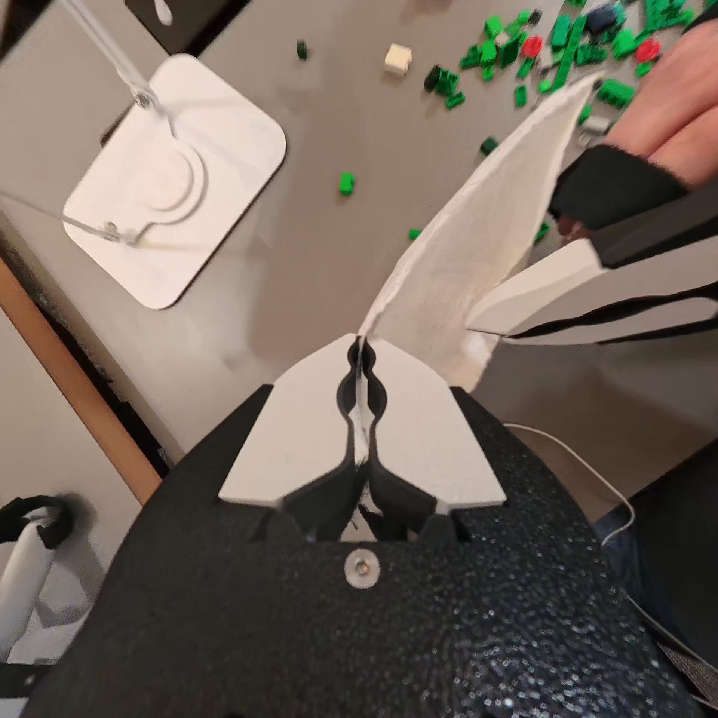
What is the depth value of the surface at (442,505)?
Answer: 0.063 metres
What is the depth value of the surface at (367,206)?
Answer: 0.285 metres
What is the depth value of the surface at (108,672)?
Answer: 0.039 metres
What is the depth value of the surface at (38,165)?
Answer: 0.335 metres
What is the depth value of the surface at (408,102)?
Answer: 0.280 metres
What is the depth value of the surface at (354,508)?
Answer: 0.284 metres
